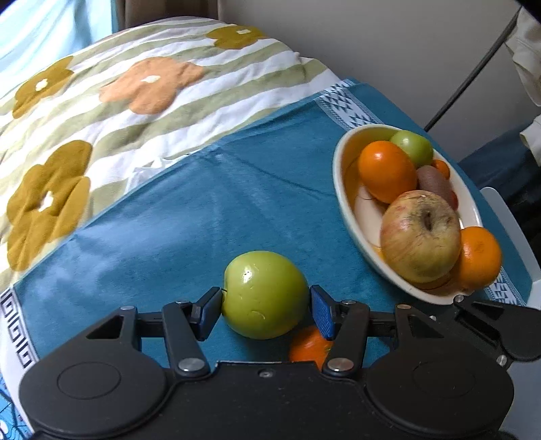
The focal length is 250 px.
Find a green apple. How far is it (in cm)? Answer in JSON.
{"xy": [265, 295], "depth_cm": 12.9}
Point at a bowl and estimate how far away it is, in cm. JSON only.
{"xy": [361, 211], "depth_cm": 22.3}
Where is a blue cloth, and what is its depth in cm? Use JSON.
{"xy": [260, 188], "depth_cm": 22.1}
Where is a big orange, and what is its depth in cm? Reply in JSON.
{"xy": [387, 173], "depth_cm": 19.3}
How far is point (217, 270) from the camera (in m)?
0.184
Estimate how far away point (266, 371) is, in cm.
6.3
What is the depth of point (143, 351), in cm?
14.8
